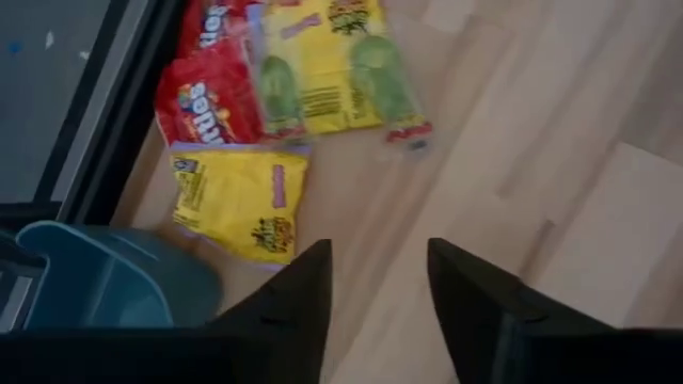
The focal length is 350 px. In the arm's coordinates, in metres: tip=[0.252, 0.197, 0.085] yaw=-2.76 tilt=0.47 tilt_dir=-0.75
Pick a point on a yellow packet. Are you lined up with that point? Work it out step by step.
Yellow packet: pixel (237, 197)
Going straight down, the gripper lands at: (395, 239)
Offset right in the picture ≈ -0.086 m
Offset up in the picture ≈ 0.024 m
Picture right, in the arm's axes = (cos(yaw), sin(yaw)) = (cos(-2.76), sin(-2.76)) = (-0.928, -0.372)
Picture up, in the arm's axes = (-sin(yaw), cos(yaw)) = (0.372, -0.928)
Move = offset right · picture right + offset up · picture up = -0.086 · (-0.928, -0.372) + 0.024 · (0.372, -0.928) = (0.089, 0.010) m
Target = tip + move = (0.252, 0.197) + (0.089, 0.010) = (0.341, 0.207) m
Length of the move = √(0.089² + 0.010²) = 0.090 m
Lined up (within 0.02 m)? 0.090 ≥ 0.02, so no
